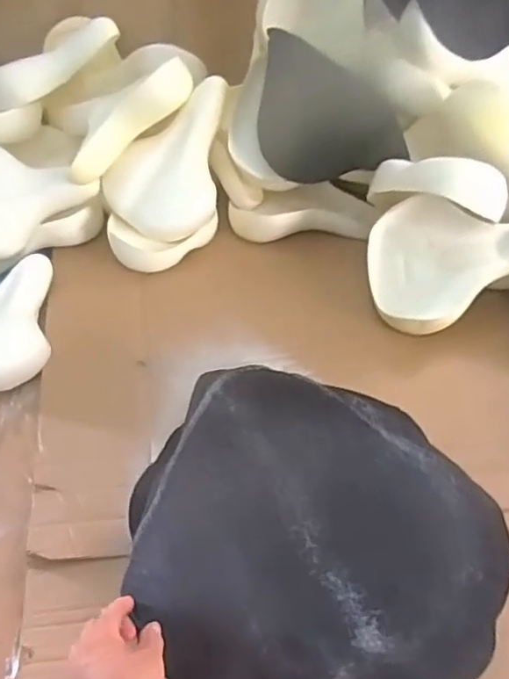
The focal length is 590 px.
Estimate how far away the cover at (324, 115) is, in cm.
84.0
